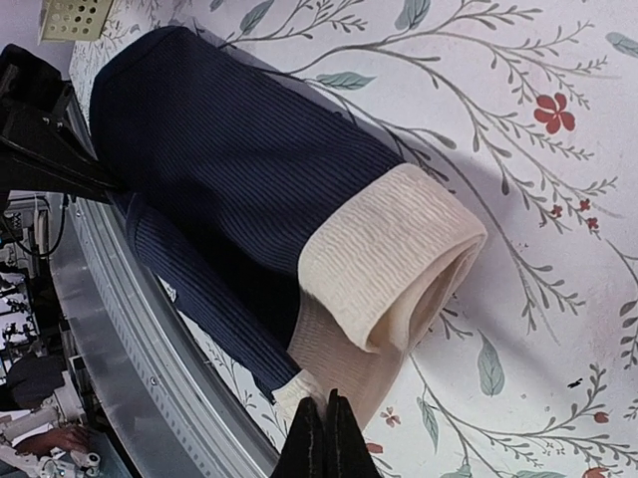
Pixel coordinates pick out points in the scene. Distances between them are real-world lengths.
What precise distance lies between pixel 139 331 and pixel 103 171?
0.217 m

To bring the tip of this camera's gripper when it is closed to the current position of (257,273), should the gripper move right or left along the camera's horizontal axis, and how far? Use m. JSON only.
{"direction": "left", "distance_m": 0.029}

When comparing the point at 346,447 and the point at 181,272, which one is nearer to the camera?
the point at 346,447

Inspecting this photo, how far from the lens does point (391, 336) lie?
0.352 feet

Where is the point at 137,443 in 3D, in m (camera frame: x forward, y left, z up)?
(0.448, 0.314, -0.354)

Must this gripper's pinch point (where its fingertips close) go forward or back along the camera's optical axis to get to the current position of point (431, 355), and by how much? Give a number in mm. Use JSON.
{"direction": "forward", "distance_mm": 33}

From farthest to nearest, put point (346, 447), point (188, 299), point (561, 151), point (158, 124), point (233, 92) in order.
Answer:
point (158, 124) → point (233, 92) → point (188, 299) → point (561, 151) → point (346, 447)

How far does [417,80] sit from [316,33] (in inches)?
2.23

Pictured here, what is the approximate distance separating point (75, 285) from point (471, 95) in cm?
66.0

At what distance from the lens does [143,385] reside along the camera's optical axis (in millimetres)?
340

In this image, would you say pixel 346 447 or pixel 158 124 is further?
pixel 158 124

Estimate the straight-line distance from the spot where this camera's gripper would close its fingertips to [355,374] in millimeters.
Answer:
30

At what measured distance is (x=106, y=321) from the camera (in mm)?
390

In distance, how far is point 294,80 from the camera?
0.149 meters

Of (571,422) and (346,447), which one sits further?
(571,422)

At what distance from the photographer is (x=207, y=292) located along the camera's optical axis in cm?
11.7

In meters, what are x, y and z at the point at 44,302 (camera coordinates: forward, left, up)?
(2.593, 2.781, -0.660)

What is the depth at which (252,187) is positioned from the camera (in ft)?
0.471

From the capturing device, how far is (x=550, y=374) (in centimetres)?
9.7

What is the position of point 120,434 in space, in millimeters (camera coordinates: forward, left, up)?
(540, 418, -413)

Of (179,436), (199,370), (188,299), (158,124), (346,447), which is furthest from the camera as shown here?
(179,436)

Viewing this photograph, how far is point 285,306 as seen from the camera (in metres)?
0.143

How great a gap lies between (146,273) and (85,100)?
0.953ft

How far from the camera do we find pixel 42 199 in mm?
618

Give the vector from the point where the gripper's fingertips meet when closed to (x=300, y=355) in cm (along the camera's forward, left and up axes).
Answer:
(3.0, 0.9, 0.8)

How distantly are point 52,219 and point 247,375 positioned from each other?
2.325ft

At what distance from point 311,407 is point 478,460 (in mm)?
94
